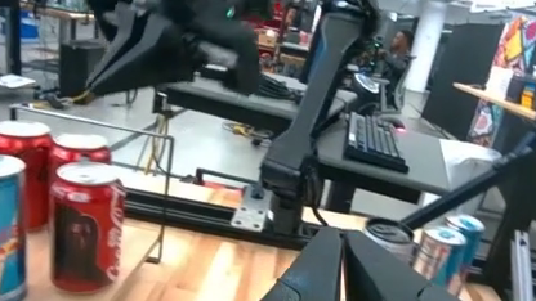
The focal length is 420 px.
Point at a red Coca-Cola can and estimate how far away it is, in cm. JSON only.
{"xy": [86, 188], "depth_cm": 37.8}
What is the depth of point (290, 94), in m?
1.100
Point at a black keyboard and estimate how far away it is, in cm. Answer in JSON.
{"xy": [373, 149], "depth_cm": 99.2}
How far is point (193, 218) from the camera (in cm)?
67.6
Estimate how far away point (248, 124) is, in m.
1.036
